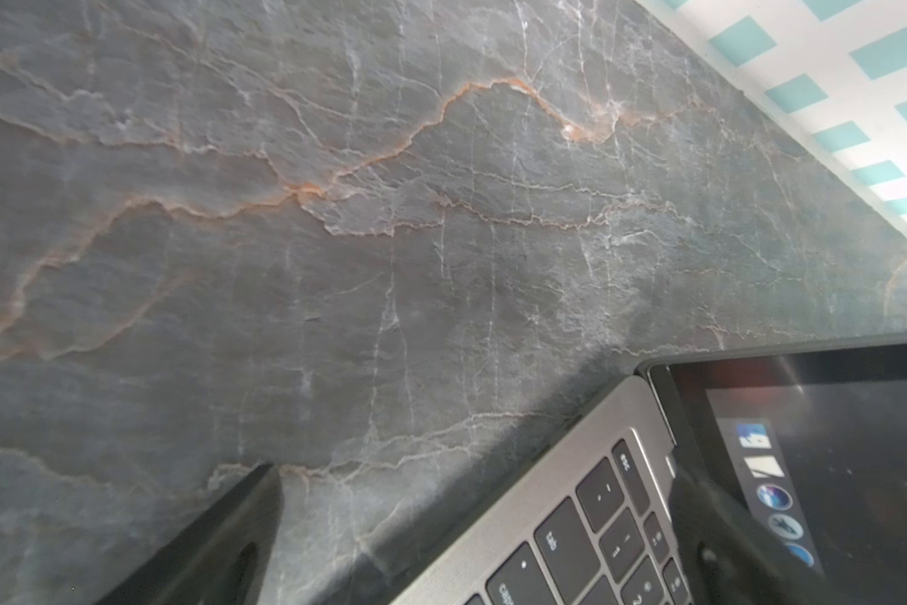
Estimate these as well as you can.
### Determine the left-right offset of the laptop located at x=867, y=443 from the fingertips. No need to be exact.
Right by 11 cm

